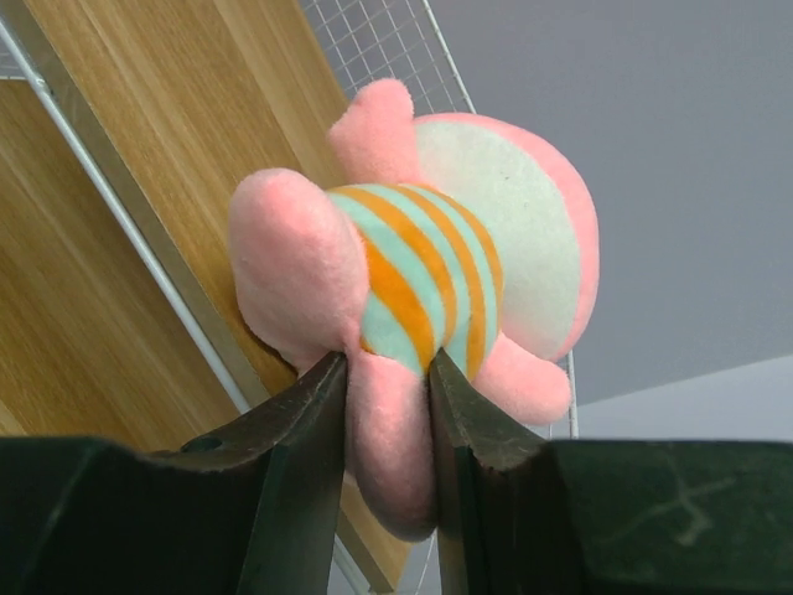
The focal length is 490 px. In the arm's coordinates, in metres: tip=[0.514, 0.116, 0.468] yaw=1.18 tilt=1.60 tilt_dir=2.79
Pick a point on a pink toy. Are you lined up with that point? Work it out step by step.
Pink toy: pixel (421, 273)
Spot straight below the gripper: (388, 355)
Error right in the image ≈ -0.020 m, ignoring height (the point only appears right of the landing spot because of the viewpoint)
Error up in the image ≈ 0.005 m
Image right, in the arm's axes = (cos(yaw), sin(yaw)) = (cos(1.18), sin(1.18)) = (0.381, 0.925)
Image up, in the arm's axes = (-sin(yaw), cos(yaw)) = (-0.925, 0.381)
Move = error right × image right + error up × image up = -0.020 × (0.381, 0.925) + 0.005 × (-0.925, 0.381) = (-0.012, -0.017) m
Goal = tip + move = (0.514, 0.116) + (-0.012, -0.017) = (0.502, 0.099) m
Distance to move = √((-0.012)² + (-0.017)²) = 0.021 m
Lined up (within 0.02 m)? 0.021 ≥ 0.02, so no
